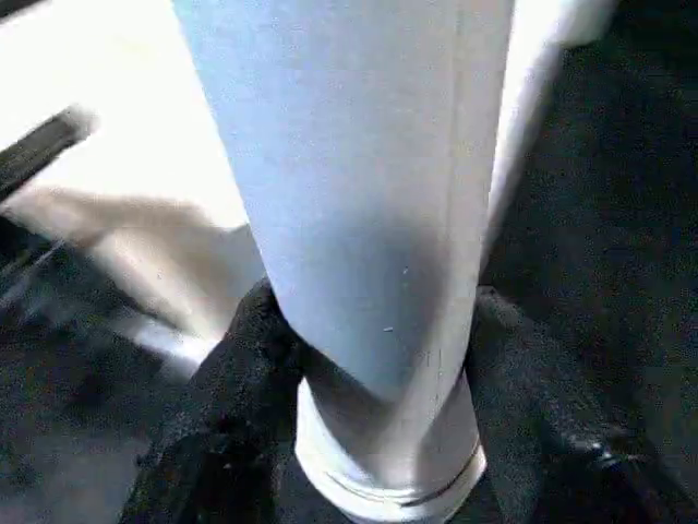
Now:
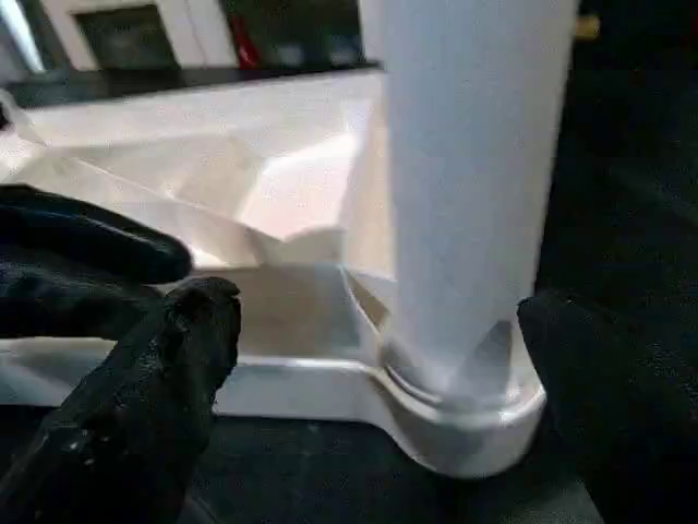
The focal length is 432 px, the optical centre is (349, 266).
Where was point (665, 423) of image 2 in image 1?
on the gripper
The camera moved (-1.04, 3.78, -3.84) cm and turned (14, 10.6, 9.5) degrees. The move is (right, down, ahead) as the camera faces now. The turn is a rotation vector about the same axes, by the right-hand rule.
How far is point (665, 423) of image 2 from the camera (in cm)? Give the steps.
Same point in image 1: it moves with the camera, so can't triangulate
Estimated depth ≈ 6.9 cm
